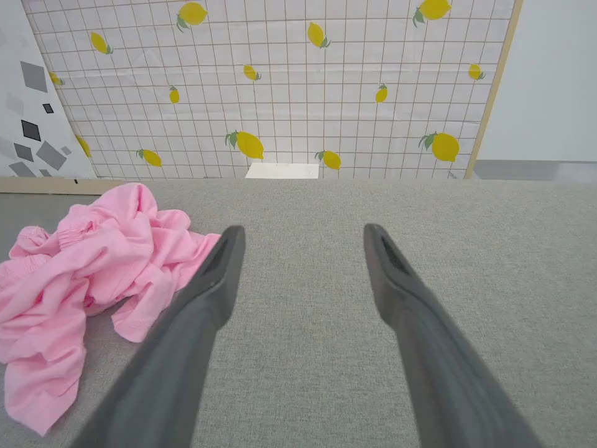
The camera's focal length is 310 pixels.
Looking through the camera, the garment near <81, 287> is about 8.8 in away.
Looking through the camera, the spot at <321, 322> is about 9.8 in away.
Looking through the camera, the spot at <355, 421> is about 7.6 in away.
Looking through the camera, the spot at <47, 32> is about 29.7 in away.
